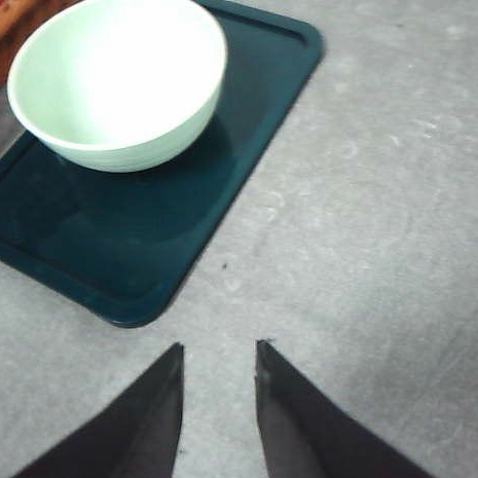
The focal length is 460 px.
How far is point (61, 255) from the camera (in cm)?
29.5
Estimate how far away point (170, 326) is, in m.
0.27
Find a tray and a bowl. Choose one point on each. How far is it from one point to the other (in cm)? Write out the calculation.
Tray: at (112, 241), depth ≈ 29.6 cm
Bowl: at (114, 82), depth ≈ 33.3 cm
Gap across the image ≈ 11.4 cm
Depth gap = 33.3 - 29.6 = 3.7 cm
Distance = √(gap across the image² + depth gap²) = √(11.4² + 3.7²) = 12.0 cm
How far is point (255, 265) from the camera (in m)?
0.28
